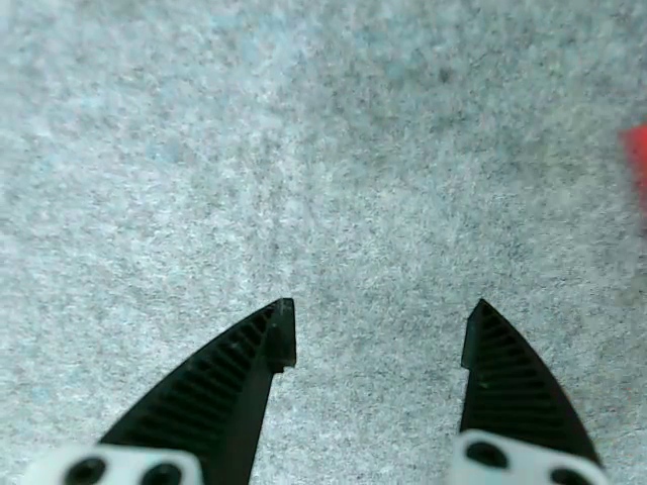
what depth is the spot at pixel (47, 408) at

I'd estimate 212 mm.

Quick one: depth of the spot at pixel (452, 249)?

173 mm, roughly.

At what distance from the camera does the spot at pixel (84, 45) appear?

Close to 133 mm.

